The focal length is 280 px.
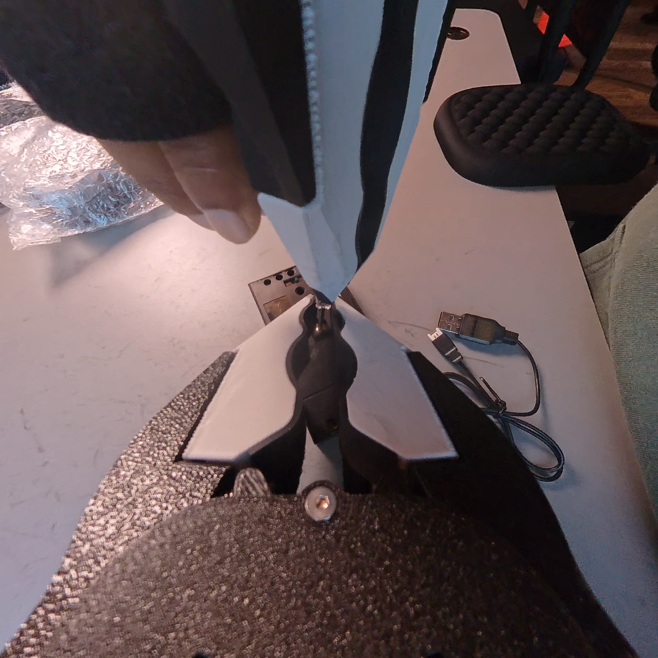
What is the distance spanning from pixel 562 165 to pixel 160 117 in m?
0.310

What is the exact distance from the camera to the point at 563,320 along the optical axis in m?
0.188

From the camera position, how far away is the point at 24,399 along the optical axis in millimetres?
169

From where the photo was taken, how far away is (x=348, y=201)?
0.069 meters

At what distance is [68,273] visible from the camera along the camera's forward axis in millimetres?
208

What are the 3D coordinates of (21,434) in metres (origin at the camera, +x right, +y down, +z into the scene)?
(-0.178, 0.061, 0.160)

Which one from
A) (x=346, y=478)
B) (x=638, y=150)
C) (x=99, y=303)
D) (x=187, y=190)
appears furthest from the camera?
(x=638, y=150)

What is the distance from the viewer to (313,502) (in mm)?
52

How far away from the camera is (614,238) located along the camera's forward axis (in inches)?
7.38

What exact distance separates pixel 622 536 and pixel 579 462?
0.111 feet

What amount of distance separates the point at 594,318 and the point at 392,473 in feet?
0.689

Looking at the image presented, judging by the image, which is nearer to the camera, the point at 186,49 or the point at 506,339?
the point at 186,49

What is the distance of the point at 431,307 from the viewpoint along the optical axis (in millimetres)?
193

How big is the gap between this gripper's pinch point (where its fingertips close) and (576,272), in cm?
19.2

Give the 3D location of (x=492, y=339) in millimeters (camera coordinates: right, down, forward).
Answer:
(103, 6, 173)

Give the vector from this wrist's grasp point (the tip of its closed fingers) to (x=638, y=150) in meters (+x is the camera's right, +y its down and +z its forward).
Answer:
(0.270, -0.141, 0.088)

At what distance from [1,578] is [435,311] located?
273mm

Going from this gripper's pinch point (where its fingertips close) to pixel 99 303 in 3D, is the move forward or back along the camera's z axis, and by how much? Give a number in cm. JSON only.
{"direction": "forward", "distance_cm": 4.5}

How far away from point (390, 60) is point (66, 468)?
22.9cm

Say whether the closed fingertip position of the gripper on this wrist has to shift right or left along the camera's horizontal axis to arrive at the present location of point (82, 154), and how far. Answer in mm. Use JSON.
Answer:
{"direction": "left", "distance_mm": 184}

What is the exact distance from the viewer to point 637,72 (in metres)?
1.645

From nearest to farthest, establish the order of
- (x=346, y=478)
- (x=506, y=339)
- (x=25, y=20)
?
(x=25, y=20)
(x=346, y=478)
(x=506, y=339)

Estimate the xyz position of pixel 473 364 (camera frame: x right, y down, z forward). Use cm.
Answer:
(9.2, 2.2, 17.6)

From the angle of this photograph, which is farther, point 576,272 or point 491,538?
point 576,272

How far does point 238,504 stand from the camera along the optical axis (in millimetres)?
52

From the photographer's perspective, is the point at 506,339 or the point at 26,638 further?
the point at 506,339

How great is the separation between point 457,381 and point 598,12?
45.61 inches
